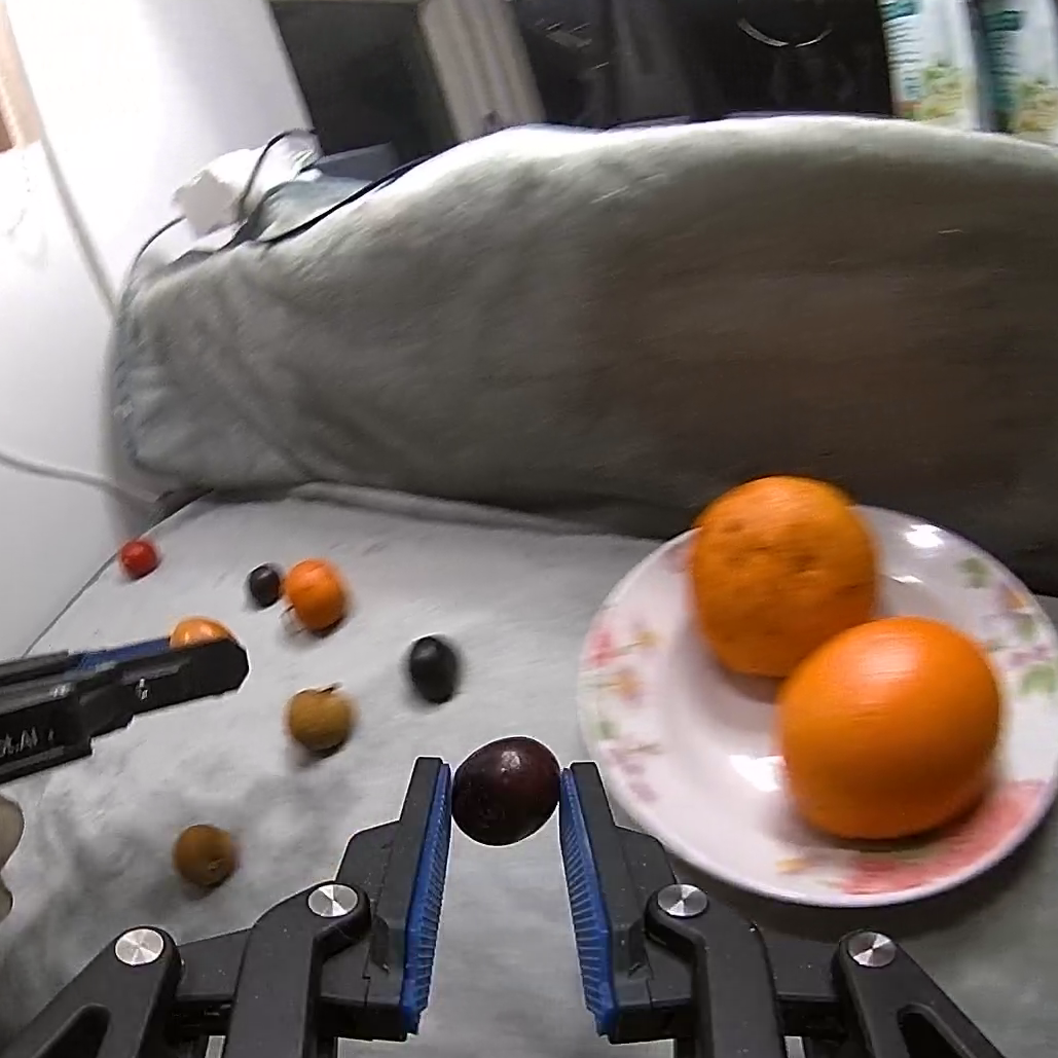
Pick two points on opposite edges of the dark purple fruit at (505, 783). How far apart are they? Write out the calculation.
True size ≈ 2.1 cm
Endpoints: (505, 738), (505, 844)
Apparent size = 844 - 738 = 106 px
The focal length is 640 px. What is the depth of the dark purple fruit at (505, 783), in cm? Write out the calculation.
Depth = focal length · true size / apparent size = 640 · 2.1 / 106 = 12.7 cm
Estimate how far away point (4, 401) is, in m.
0.38
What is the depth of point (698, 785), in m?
0.19
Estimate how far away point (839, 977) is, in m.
0.06
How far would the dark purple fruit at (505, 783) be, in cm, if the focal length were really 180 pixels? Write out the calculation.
Depth = focal length · true size / apparent size = 180 · 2.1 / 106 = 3.6 cm
